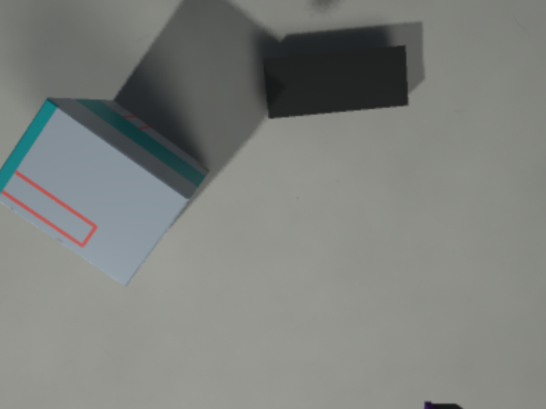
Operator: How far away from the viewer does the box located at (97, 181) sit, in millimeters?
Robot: 210mm
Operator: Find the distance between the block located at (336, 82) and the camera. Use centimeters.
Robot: 27.7cm
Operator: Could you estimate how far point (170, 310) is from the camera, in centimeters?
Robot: 32.0cm
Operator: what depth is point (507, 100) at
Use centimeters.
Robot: 30.4cm
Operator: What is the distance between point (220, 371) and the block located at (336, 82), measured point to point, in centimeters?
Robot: 17.9cm
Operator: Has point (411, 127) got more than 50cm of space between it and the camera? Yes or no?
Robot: No
